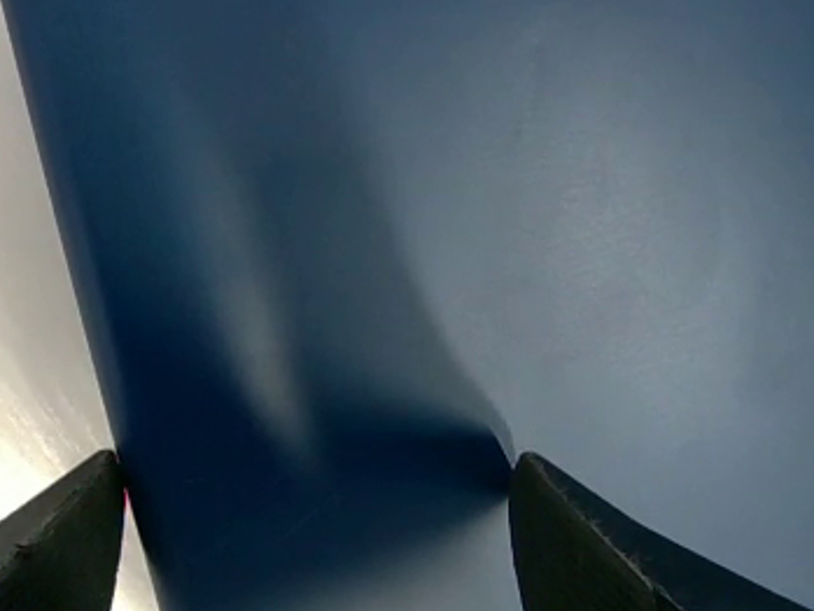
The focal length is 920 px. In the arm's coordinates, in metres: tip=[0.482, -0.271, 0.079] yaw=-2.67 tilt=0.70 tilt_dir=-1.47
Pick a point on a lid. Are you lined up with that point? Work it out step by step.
Lid: pixel (521, 150)
Going straight down, the gripper lands at: (315, 478)
Gap right in the picture ≈ 0.030 m
Gap up in the picture ≈ 0.052 m
Picture right, in the arm's axes = (cos(yaw), sin(yaw)) = (cos(-2.67), sin(-2.67)) = (-0.891, -0.454)
Picture up, in the arm's axes = (-sin(yaw), cos(yaw)) = (0.454, -0.891)
Move = gap right × picture right + gap up × picture up = 0.030 × (-0.891, -0.454) + 0.052 × (0.454, -0.891) = (-0.003, -0.060) m
New position = tip + move = (0.482, -0.271) + (-0.003, -0.060) = (0.479, -0.331) m
Distance to move = √((-0.003)² + (-0.060)²) = 0.060 m
Lined up (within 0.02 m)? 0.060 ≥ 0.02, so no
